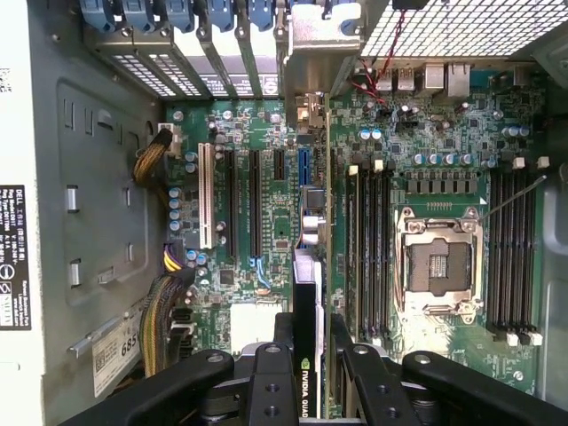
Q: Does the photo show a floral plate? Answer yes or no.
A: No.
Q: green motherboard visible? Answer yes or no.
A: Yes.
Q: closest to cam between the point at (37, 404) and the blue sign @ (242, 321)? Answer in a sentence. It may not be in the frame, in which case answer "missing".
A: missing
